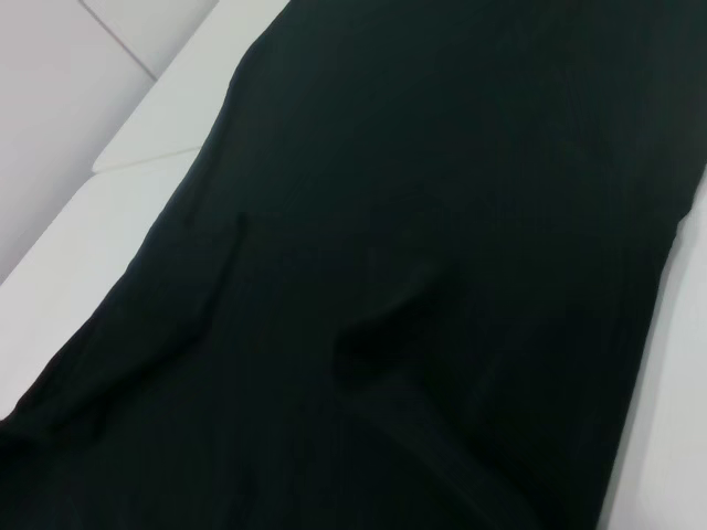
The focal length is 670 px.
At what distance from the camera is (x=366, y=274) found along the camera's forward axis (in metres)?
0.365

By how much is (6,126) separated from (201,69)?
23.6 cm

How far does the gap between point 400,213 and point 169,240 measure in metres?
0.237

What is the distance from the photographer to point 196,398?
0.383 meters

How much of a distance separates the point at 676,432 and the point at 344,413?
137 mm

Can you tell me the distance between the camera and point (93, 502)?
376mm

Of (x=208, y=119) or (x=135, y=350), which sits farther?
(x=208, y=119)

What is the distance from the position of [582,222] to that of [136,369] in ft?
0.958

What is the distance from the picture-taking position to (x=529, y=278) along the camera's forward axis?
0.298 meters

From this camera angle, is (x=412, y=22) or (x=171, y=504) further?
(x=412, y=22)

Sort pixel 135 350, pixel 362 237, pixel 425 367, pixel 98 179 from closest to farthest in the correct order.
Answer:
1. pixel 425 367
2. pixel 362 237
3. pixel 135 350
4. pixel 98 179

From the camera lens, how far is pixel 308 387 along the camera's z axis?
1.092 ft

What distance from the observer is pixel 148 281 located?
0.511 meters

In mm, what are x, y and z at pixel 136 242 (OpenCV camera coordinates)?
(-197, -22, 591)

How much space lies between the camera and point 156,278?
0.505 metres

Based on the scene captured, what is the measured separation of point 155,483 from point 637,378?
0.246 meters

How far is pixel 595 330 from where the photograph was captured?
268mm

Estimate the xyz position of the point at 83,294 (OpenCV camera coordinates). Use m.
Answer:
(-0.240, 0.023, 0.584)

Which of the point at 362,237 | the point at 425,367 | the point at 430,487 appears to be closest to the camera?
the point at 430,487

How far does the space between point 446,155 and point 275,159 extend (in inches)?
6.96

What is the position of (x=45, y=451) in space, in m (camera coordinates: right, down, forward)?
(-0.204, 0.119, 0.437)

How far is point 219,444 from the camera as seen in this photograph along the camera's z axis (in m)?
0.347

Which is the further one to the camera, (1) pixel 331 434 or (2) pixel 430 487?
(1) pixel 331 434
